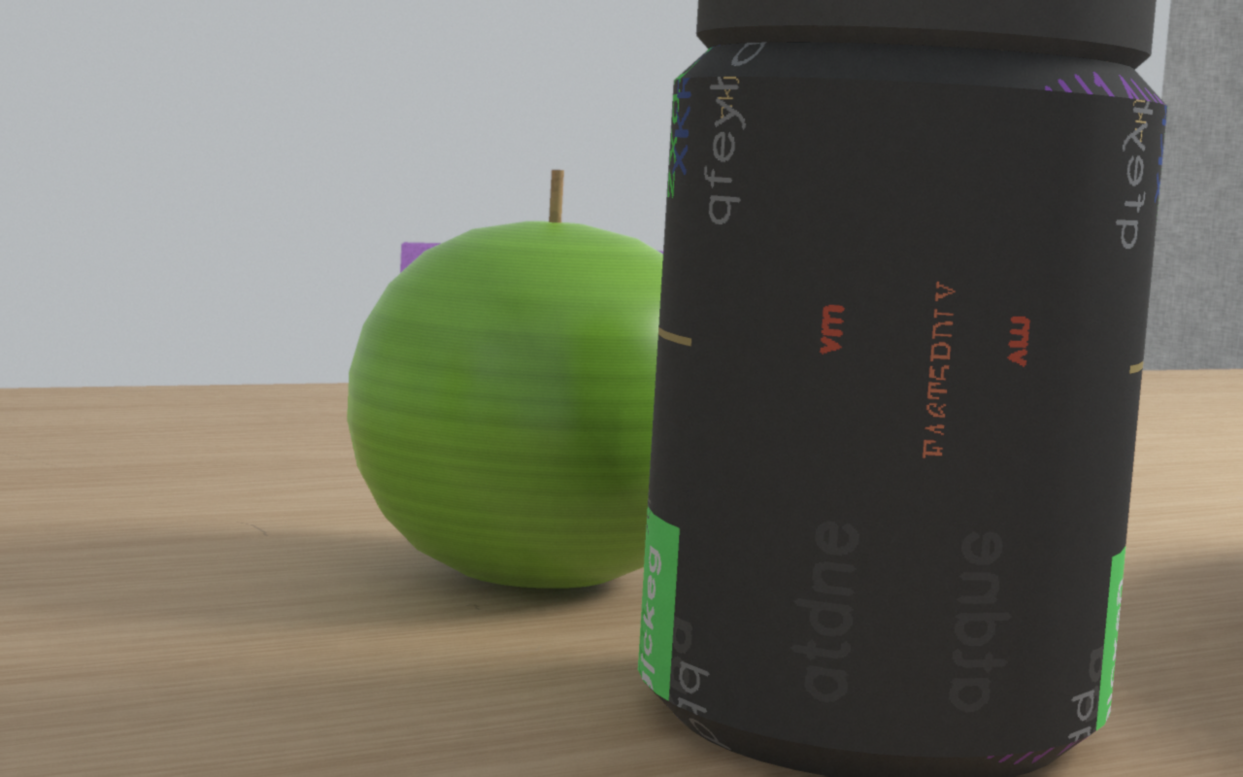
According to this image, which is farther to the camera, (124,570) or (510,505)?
(124,570)

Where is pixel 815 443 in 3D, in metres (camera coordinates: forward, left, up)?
(0.239, -0.026, -0.007)

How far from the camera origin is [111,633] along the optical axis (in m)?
0.299

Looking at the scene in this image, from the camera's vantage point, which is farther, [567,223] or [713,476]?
[567,223]

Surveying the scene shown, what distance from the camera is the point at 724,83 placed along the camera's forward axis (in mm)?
245

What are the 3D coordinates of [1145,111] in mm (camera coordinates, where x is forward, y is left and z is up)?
(243, -71, 38)

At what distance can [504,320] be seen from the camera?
317mm

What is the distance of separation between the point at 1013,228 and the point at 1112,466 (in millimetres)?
40

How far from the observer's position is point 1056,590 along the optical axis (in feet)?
0.800

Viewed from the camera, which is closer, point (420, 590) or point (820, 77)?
point (820, 77)

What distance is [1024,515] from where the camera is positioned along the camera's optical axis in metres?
0.239

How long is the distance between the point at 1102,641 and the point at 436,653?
109mm

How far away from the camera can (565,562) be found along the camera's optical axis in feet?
1.074

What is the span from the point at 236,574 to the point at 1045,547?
168 mm

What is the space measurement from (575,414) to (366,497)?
129 mm

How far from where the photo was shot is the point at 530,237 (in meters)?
0.331

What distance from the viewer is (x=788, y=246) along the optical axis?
0.239 m
